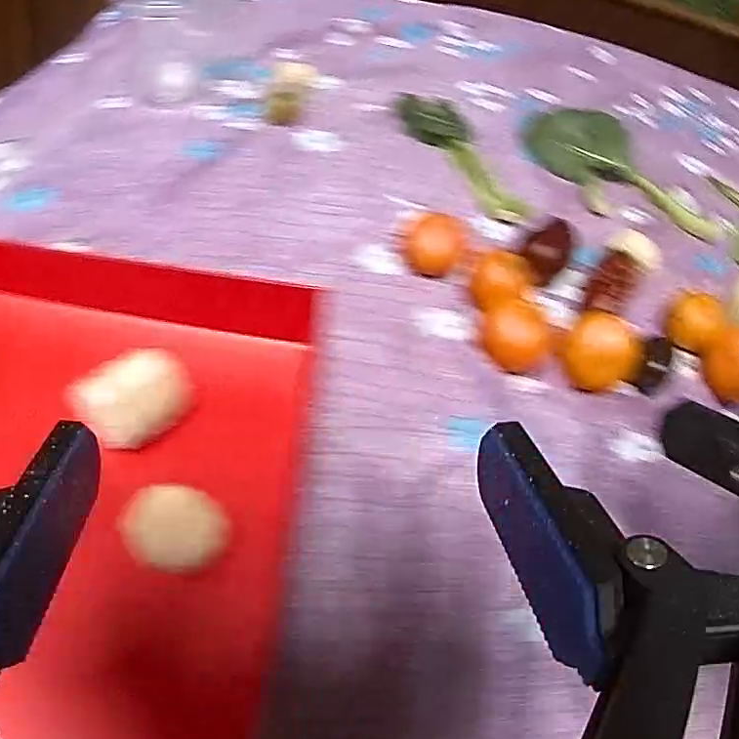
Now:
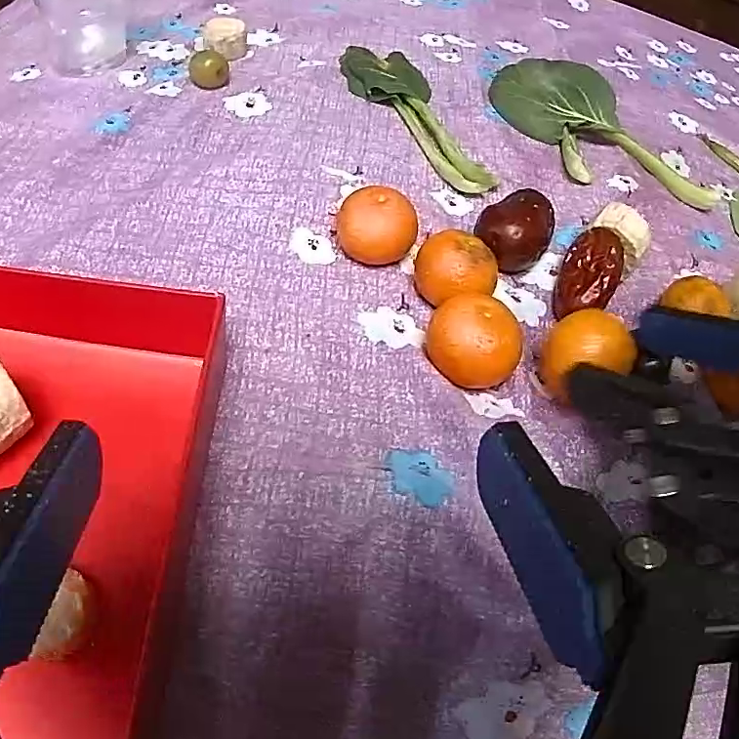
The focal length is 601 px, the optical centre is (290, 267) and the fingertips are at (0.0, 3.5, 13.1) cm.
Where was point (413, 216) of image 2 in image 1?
[462, 238]
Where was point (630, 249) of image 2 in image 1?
[642, 269]
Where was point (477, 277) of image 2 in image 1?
[518, 286]
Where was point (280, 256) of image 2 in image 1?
[353, 266]
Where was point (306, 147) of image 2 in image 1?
[368, 178]
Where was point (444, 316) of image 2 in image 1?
[492, 315]
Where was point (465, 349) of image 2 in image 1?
[508, 341]
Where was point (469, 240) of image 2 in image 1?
[512, 257]
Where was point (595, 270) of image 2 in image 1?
[612, 285]
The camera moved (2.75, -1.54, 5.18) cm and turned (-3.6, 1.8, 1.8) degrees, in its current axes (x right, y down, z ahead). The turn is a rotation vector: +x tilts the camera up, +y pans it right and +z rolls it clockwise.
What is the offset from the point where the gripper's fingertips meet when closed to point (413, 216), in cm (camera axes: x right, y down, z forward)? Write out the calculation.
Same point in image 1: (462, 238)
Lens distortion: too large to triangulate
Estimated depth ≈ 24.5 cm
Right of the camera = (x − centre x) × depth / focal length = (413 − 290) × 24.5 / 601 = 5.0 cm
Down from the camera = (y − centre y) × depth / focal length = (216 − 267) × 24.5 / 601 = -2.1 cm
From the fingertips = (right, down, depth) − fingertips = (5.0, -2.1, 24.5) − (0.0, 3.5, 13.1) = (5.0, -5.6, 11.4) cm
If I closed now, would that point be between the fingertips? no
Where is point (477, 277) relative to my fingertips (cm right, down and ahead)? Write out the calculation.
Same point in image 1: (518, 286)
Lens distortion: small
With the camera's turn undone = (518, 286) rotated by (3.6, -1.8, -1.8) degrees = (497, 241)
Disparity in y = 241 − 277 = -36 px
Pixels from centre = 241 − 267 = -26 px
Depth = (focal length × move down − pixels from centre × move ahead) / disparity = (601 × (-1.54) − (-26) × 5.18) / (-36) = (-925.54 − (-134.68)) / (-36) = -790.86 / (-36) = 22.0 cm
Right of the camera ≈ 7.1 cm
Down from the camera ≈ 0.4 cm
From the fingertips = (right, down, depth) − fingertips = (7.1, 0.4, 22.0) − (0.0, 3.5, 13.1) = (7.1, -3.1, 8.9) cm
If I closed now, would that point be between the fingertips? no
